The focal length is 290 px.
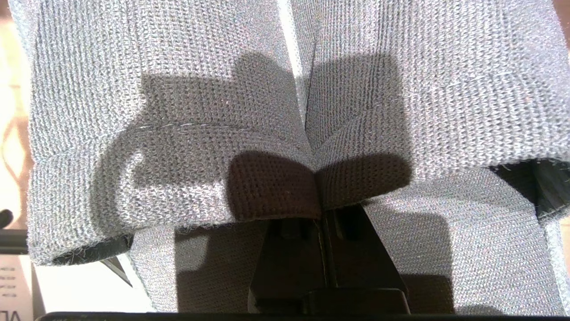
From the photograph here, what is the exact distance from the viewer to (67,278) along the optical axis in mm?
303

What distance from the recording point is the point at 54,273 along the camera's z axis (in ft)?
0.99

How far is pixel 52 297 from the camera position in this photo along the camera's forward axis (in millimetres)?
304

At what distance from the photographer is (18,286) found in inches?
11.87
